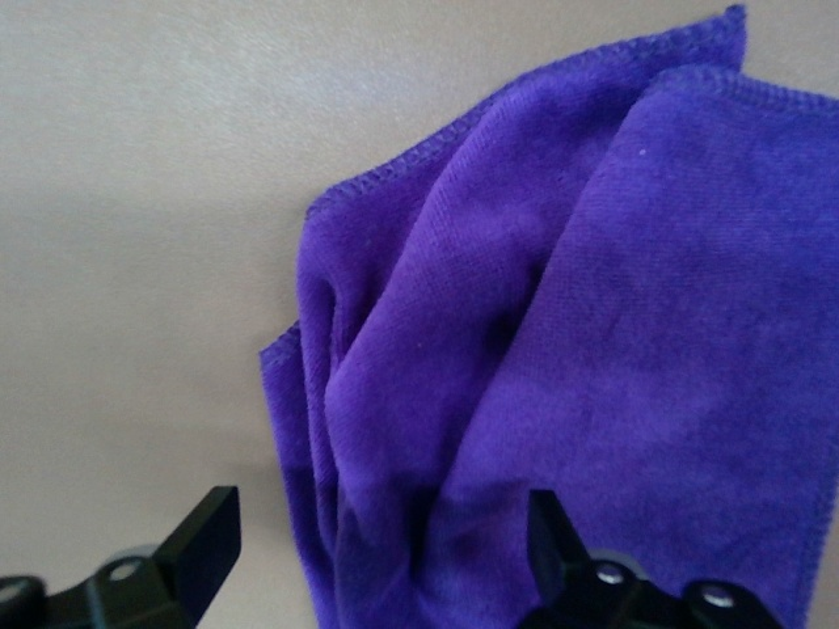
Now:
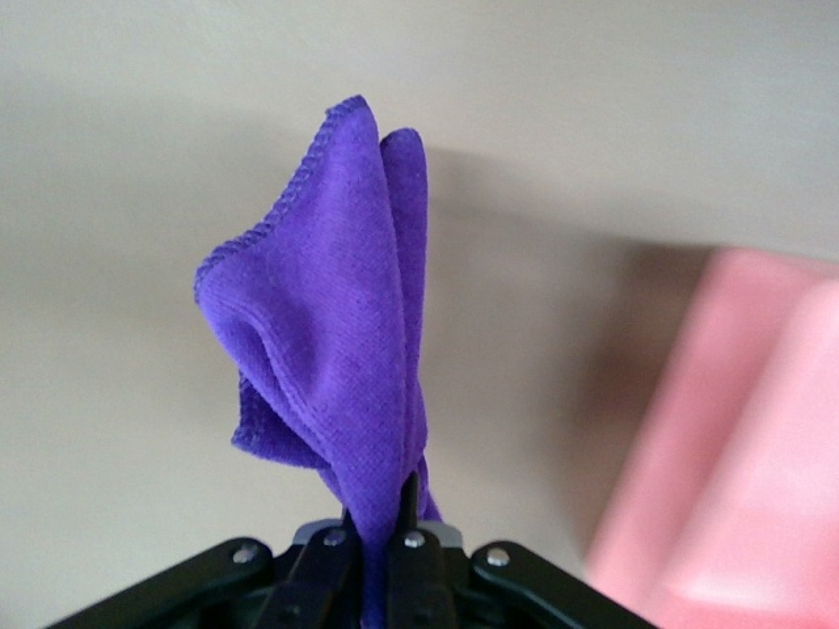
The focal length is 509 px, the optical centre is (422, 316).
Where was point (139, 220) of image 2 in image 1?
[143, 308]
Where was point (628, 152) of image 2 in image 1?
out of view
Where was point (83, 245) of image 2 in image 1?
[40, 363]
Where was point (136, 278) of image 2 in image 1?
[139, 420]
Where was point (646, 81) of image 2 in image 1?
out of view
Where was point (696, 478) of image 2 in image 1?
out of view
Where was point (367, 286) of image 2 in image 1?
moved
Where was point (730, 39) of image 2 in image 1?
out of view
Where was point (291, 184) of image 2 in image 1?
moved
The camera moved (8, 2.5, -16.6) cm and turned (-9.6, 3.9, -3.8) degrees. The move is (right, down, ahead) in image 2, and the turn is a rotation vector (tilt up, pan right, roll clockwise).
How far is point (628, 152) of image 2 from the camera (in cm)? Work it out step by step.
Same point in image 1: out of view, so can't triangulate
Depth ≈ 29.6 cm
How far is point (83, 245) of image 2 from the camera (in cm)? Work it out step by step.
Same point in image 1: (40, 363)
Lens distortion: small
Without the rotation = (40, 363) rotated by (9.6, -3.9, 3.8) degrees = (-18, 250)
Shift in x = -18 - 83 = -101 px
Pixels from centre = -18 - 422 = -440 px
Depth = (focal length * move right - pixels from centre * move ahead) / shift = (509 * 8 - (-440) * (-16.6)) / (-101) = (4072 - 7304) / (-101) = -3232 / (-101) = 32.0 cm
